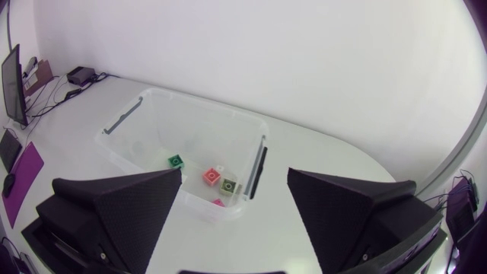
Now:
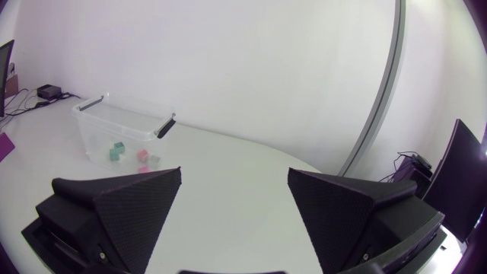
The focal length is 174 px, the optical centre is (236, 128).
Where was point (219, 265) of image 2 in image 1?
out of view
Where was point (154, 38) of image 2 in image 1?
out of view
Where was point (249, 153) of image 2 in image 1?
[338, 160]
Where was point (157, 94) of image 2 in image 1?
[221, 73]
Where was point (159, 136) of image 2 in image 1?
[250, 199]
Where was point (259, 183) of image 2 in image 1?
hidden
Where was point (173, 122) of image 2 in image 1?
[265, 153]
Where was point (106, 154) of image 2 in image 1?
hidden
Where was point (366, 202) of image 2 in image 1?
on the gripper
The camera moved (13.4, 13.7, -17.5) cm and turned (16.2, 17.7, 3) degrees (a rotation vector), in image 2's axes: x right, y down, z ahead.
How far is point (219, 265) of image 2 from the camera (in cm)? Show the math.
Match in image 1: out of view, so can't triangulate
Depth by eye ≈ 27.0 cm
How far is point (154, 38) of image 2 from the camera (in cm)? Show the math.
Match in image 1: out of view, so can't triangulate
Depth by eye ≈ 62.1 cm
